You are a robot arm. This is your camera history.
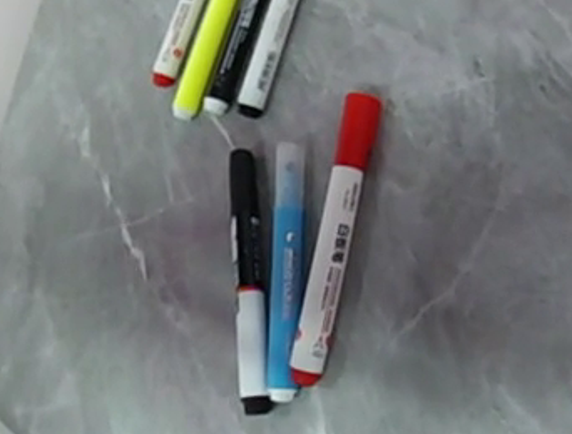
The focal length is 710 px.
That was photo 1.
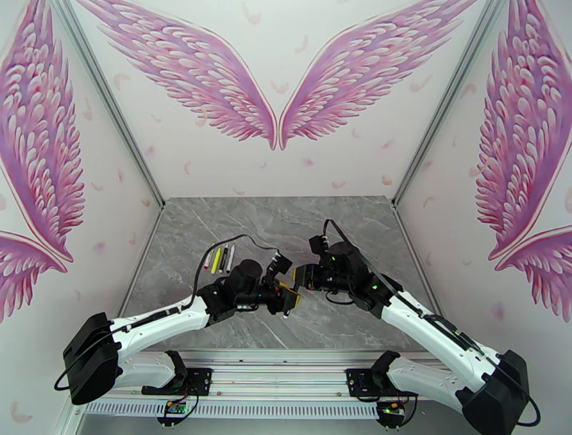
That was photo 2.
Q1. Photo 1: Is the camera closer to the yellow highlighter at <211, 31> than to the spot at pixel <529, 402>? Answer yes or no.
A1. No.

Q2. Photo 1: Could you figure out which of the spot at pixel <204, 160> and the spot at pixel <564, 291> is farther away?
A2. The spot at pixel <204, 160>.

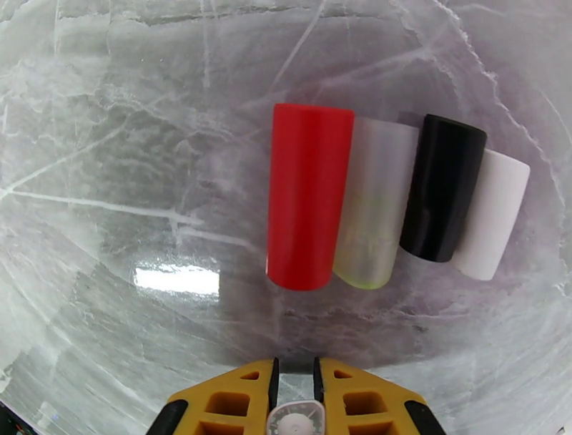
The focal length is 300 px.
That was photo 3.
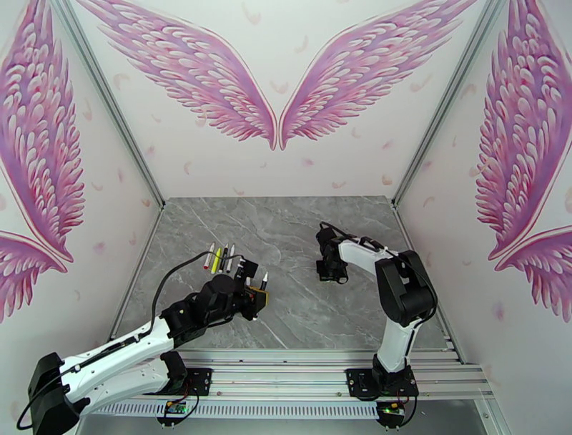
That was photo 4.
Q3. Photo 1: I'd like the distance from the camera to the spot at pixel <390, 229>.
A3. About 335 mm.

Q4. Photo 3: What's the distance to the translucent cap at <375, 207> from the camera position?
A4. About 62 mm.

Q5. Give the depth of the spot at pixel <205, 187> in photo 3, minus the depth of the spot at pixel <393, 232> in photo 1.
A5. -261 mm.

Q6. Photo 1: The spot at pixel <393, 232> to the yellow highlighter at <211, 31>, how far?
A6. About 188 mm.

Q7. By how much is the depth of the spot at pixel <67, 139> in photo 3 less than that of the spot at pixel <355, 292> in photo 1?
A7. 273 mm.

